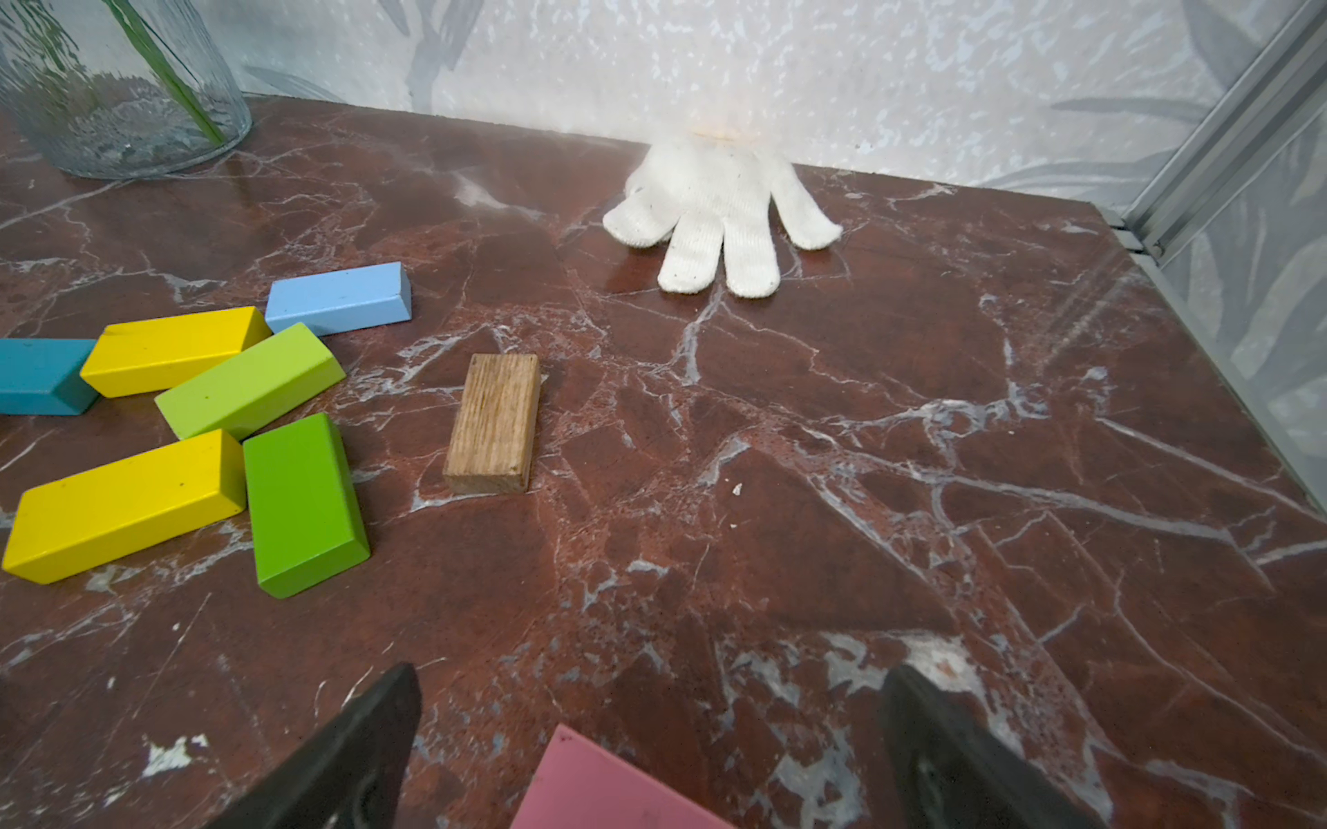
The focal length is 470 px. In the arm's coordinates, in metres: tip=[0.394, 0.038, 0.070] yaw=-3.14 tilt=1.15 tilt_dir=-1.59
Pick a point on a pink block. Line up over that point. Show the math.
Pink block: pixel (610, 789)
Going straight down, the gripper lands at: (642, 731)
Gap right in the image: about -0.009 m
Gap up in the image: about -0.014 m
Image right, in the arm's axes = (cos(yaw), sin(yaw)) = (cos(-3.14), sin(-3.14)) = (-1.000, -0.002)
Image up, in the arm's axes = (-sin(yaw), cos(yaw)) = (0.002, -1.000)
Move = gap right * image right + gap up * image up = -0.009 * (-1.000, -0.002) + (-0.014) * (0.002, -1.000) = (0.009, 0.014) m
New position = tip + move = (0.394, 0.038) + (0.009, 0.014) = (0.403, 0.052) m
Length of the move = sqrt(0.009^2 + 0.014^2) = 0.017 m
Already lined up (within 0.02 m)? 0.017 < 0.02, so yes
